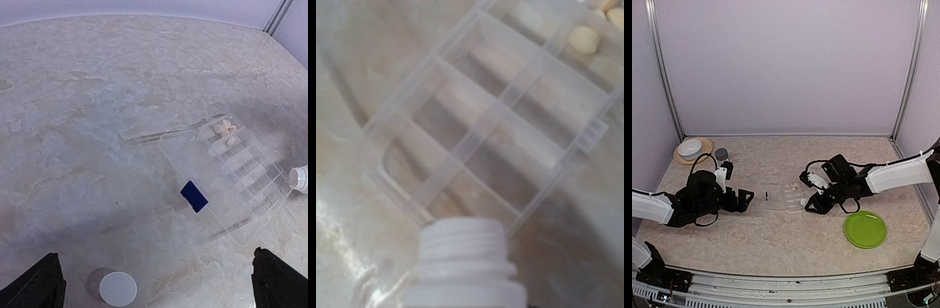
<question>distance camera the box at x=500, y=128</question>
<answer>about 13.2 cm</answer>
<question>Can you tell if the spot at pixel x=450, y=95 is more than 10 cm away from the camera?</question>
<answer>yes</answer>
<question>Is the spot at pixel x=619, y=78 nearer than 23 cm to the camera or not?</question>
<answer>yes</answer>
<question>What depth would a depth sensor at the camera report for the spot at pixel x=506, y=216?</question>
<answer>about 12.5 cm</answer>
<question>Which would the camera see as farther away: the spot at pixel x=467, y=294 or the spot at pixel x=415, y=239?</question>
<answer>the spot at pixel x=415, y=239</answer>
<question>What depth does the camera see the spot at pixel x=417, y=206 at?</question>
<answer>about 13.1 cm</answer>
